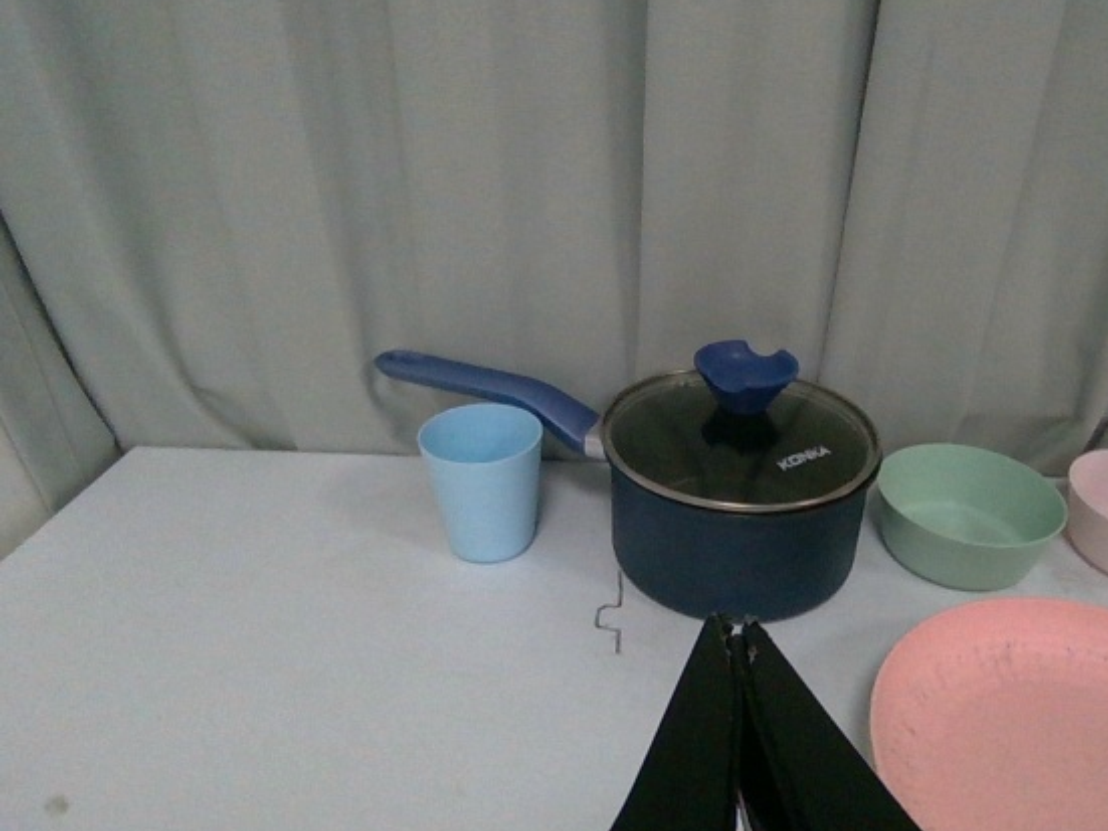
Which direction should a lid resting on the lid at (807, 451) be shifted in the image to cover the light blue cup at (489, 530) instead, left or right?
Left.
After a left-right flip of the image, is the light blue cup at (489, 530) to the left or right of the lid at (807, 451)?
Right.
